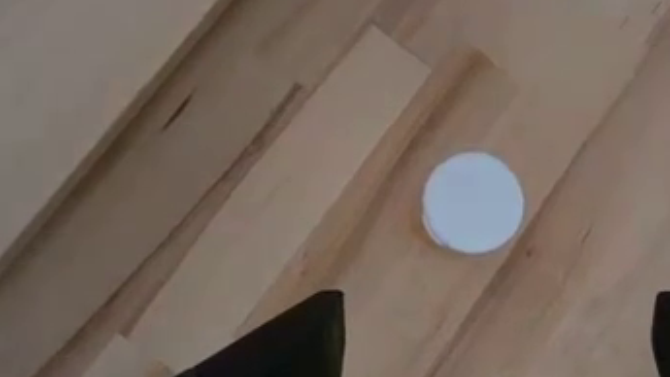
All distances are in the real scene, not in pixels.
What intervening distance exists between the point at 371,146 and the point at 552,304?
0.132m

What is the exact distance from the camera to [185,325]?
1.088 ft

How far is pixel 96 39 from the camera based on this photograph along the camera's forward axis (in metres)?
0.302

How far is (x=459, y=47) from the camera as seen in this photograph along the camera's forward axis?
1.146ft

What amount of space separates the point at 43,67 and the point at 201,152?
0.078 metres

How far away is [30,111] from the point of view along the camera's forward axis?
0.979 feet

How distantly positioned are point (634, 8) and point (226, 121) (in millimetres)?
243

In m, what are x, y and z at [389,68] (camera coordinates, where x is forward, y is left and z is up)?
(0.348, -0.031, 0.065)

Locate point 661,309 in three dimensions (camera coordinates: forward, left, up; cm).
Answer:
(9.6, -5.4, -2.0)

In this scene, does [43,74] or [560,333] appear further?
[560,333]

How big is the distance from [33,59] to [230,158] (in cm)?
9.4

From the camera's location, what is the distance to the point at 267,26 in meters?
0.350

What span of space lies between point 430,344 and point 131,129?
19.0 cm

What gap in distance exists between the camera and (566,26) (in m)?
0.351

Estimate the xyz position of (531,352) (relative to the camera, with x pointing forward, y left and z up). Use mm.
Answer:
(330, -107, -90)

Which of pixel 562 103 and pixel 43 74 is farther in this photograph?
pixel 562 103

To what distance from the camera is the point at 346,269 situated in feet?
1.099

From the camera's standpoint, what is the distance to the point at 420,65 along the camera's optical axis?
1.142 feet

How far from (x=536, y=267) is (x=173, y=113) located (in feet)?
0.685

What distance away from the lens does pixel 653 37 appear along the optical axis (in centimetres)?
35.0

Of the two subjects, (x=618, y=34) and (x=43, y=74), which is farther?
(x=618, y=34)
